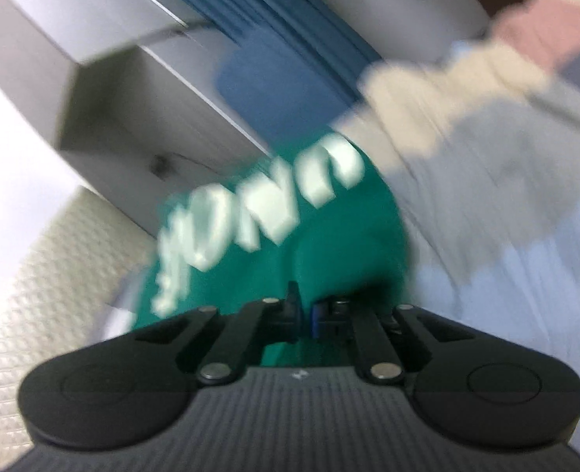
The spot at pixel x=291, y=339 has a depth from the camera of 9.5 cm.
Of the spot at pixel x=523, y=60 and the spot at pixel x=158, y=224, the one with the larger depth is the spot at pixel x=158, y=224.
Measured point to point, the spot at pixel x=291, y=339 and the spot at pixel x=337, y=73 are 189.9 cm apart.
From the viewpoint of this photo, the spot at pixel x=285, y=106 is 111.7 cm away.
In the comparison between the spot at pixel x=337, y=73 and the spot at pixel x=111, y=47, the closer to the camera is the spot at pixel x=111, y=47.
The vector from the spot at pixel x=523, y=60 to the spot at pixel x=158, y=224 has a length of 141.0 cm.
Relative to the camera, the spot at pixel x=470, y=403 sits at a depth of 4.1 cm.
